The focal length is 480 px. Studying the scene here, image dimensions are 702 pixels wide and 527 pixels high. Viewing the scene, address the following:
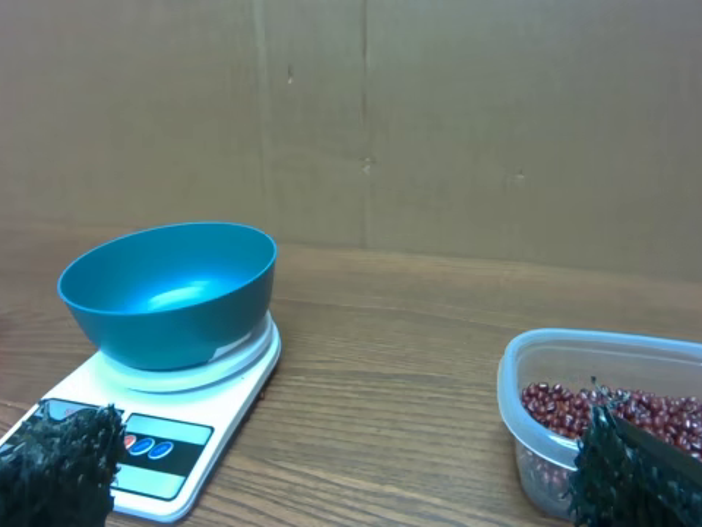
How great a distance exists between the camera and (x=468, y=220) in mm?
604

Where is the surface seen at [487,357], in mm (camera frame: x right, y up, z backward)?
(123, -85, -425)

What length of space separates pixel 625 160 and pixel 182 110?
56.6 centimetres

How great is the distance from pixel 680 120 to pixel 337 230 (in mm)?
419

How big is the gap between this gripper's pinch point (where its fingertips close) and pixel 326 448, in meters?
0.259

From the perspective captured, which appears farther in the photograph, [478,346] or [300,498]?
[478,346]

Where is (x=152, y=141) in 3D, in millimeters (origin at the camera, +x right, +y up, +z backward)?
(-288, 178, -690)

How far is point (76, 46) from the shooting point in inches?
26.14

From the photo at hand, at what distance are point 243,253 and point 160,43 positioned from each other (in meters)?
0.368

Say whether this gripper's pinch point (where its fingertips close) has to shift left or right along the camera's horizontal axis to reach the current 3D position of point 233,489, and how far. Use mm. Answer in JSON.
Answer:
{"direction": "left", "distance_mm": 76}

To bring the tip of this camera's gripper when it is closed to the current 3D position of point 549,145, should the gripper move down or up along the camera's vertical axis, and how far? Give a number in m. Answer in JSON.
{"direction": "up", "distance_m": 0.170}

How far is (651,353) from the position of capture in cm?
31.2

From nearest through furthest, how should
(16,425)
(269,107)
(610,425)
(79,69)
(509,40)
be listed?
1. (610,425)
2. (16,425)
3. (509,40)
4. (269,107)
5. (79,69)

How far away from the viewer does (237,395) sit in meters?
0.355

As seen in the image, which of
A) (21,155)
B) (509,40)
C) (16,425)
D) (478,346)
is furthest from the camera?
(21,155)

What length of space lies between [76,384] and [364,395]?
22.7 cm

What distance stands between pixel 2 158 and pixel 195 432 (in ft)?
2.374

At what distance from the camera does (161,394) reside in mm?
355

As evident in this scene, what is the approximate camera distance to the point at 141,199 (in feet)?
2.419

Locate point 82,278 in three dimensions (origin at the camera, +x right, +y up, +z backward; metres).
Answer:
(-0.220, -0.013, -0.389)

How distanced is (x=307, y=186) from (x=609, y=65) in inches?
14.98

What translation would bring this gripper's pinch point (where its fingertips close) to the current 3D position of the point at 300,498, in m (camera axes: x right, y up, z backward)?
(-0.032, -0.113, -0.203)

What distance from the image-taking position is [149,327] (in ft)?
1.035

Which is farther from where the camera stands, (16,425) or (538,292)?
(538,292)

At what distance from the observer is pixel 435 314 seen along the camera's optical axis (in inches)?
19.46

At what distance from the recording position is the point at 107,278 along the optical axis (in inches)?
16.32

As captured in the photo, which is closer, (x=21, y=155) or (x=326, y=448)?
(x=326, y=448)
